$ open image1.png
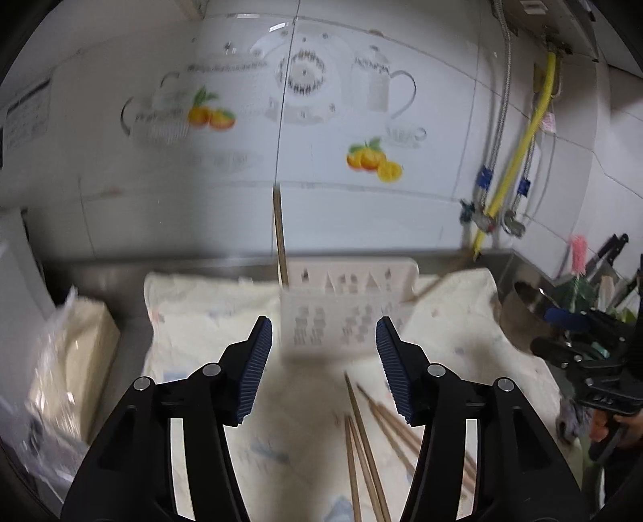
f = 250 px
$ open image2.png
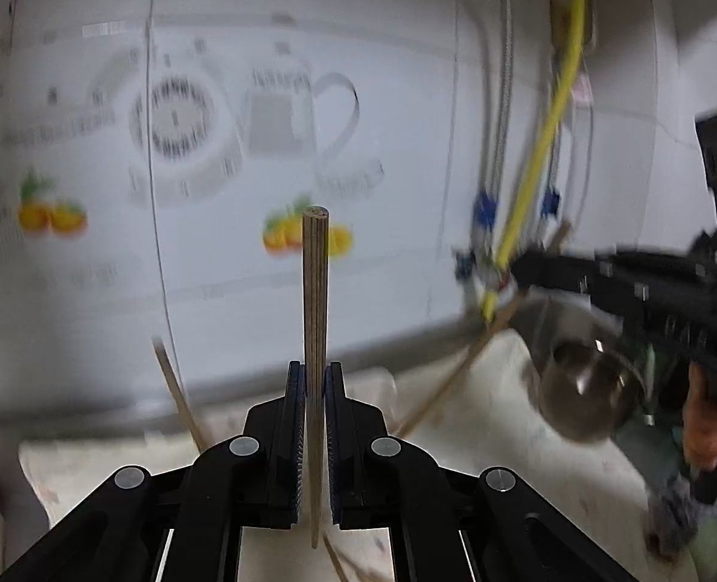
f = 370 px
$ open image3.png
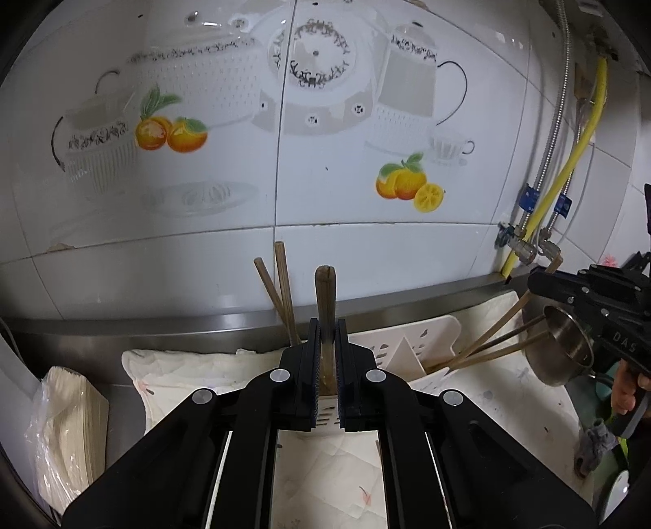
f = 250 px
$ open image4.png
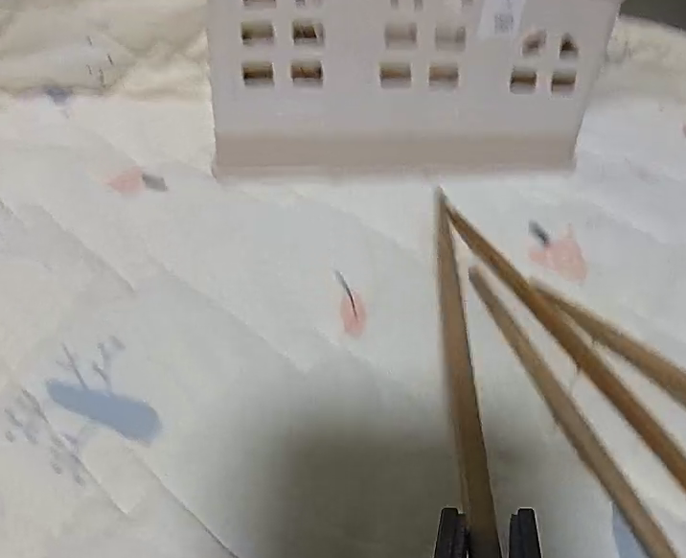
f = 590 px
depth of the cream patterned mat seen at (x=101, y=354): 0.199 m
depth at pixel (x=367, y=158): 0.282 m
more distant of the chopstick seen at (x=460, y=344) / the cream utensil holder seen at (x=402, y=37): the cream utensil holder
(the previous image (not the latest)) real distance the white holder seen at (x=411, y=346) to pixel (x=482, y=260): 0.232 m
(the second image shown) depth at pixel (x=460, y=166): 0.434 m
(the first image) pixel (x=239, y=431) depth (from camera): 0.232 m
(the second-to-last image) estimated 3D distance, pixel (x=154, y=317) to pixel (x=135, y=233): 0.115 m
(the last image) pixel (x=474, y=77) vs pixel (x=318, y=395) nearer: pixel (x=318, y=395)
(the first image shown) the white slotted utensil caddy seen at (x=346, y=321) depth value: 0.302 m
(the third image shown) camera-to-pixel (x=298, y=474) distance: 0.216 m
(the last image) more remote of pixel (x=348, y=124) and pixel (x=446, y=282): pixel (x=348, y=124)
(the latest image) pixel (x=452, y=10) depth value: 0.236 m
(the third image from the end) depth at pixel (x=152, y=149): 0.252 m
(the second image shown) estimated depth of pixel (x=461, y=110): 0.399 m
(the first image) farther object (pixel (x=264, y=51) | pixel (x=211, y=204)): pixel (x=211, y=204)
